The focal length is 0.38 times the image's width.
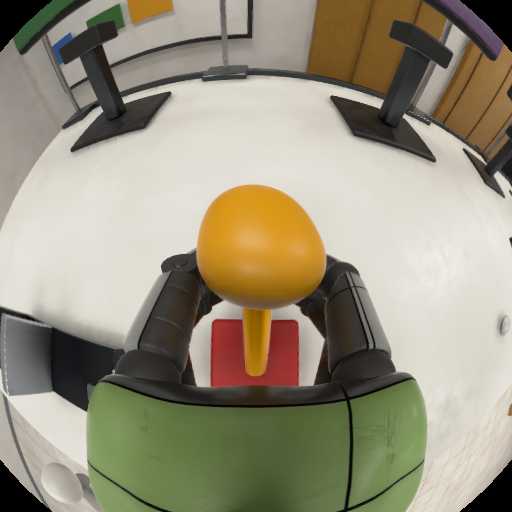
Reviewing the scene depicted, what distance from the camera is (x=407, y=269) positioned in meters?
0.270

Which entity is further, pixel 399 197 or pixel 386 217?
pixel 399 197

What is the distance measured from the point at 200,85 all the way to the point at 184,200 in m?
0.605

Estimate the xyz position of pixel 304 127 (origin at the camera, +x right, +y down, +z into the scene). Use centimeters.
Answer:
(11.9, -31.6, 40.3)

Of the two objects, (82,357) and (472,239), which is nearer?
(82,357)

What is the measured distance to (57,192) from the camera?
0.335 m

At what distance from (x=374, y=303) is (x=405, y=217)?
0.665 feet

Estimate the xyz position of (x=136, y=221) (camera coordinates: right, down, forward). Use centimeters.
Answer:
(-20.6, -5.9, 29.3)

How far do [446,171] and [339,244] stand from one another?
23.85 inches

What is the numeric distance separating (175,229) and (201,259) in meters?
0.257

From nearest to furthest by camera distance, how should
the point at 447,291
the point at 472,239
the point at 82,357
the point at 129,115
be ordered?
the point at 82,357, the point at 447,291, the point at 472,239, the point at 129,115

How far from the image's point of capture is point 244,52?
1242 millimetres

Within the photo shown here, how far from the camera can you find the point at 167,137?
1.264 ft

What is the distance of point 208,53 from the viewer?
1220 millimetres

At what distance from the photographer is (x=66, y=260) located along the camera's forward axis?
26.2 centimetres

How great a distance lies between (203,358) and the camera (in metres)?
0.220

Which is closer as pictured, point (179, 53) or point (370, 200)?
point (370, 200)

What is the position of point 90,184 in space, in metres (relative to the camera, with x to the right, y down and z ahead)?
(-0.399, -0.173, 0.335)

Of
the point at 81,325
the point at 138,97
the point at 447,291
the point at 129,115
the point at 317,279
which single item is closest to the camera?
the point at 317,279

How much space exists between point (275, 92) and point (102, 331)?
0.771 metres

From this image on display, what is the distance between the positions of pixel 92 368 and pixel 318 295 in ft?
0.989

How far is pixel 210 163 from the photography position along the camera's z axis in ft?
1.127

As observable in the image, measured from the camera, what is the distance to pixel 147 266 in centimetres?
26.4
